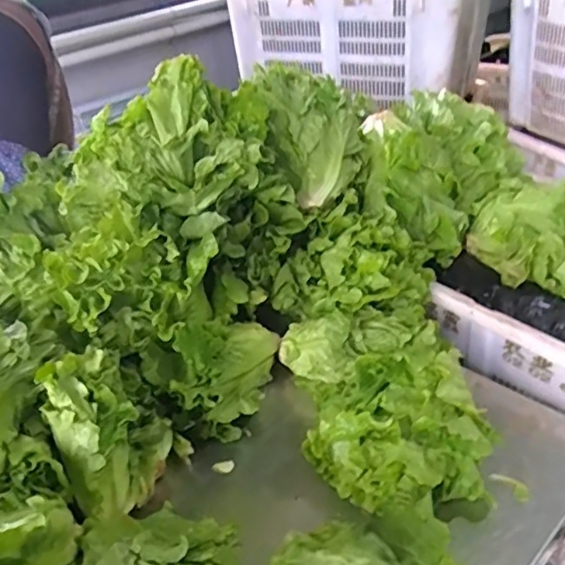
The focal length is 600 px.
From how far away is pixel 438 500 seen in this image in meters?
0.645

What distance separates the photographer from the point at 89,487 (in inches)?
24.53

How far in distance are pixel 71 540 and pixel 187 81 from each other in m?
0.523

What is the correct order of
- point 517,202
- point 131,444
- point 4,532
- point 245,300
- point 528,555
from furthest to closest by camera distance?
point 517,202
point 245,300
point 131,444
point 528,555
point 4,532

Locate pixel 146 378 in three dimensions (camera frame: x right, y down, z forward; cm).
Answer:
(-16.5, 11.6, 73.1)

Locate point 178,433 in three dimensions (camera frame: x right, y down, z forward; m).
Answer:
(-0.130, 0.188, 0.750)

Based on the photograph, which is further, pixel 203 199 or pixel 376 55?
pixel 376 55

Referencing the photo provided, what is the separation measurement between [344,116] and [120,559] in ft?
2.143

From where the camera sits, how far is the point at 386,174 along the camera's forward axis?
952mm

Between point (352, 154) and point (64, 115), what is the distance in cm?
67.6

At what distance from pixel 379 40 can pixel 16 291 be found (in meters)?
1.221

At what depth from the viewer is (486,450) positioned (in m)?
0.600

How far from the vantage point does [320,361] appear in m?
0.817

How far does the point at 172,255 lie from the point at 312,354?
23.9 centimetres

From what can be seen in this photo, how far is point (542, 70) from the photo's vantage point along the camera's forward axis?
1410 millimetres

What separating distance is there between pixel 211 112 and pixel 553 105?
3.269ft

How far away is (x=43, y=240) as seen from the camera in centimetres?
78.5

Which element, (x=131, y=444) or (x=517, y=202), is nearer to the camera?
(x=131, y=444)

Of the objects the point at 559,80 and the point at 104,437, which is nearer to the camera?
the point at 104,437

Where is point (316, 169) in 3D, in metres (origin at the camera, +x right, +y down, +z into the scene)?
(0.049, -0.165, 0.877)

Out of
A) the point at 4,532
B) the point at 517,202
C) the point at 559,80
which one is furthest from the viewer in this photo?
the point at 559,80

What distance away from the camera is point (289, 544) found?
0.457 metres

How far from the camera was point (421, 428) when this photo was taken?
0.617m
